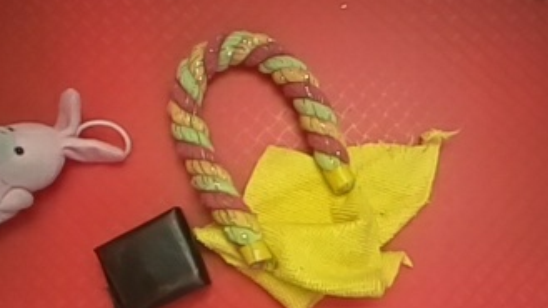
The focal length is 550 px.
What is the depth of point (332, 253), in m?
0.267
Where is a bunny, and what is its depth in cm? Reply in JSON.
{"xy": [12, 167], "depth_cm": 27.4}
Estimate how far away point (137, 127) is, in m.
0.299
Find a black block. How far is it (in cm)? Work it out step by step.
Position in the image: (152, 263)
Opposite edges: (108, 287), (197, 243)
Size in pixels = sqrt((197 - 108)^2 + (287 - 243)^2) = 99 px
True size: about 5.0 cm
Distance = focal length * true size / size in pixels = 550 * 5.0 / 99 = 27.8 cm
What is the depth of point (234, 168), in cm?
29.6
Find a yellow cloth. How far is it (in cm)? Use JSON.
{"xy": [345, 230], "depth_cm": 26.8}
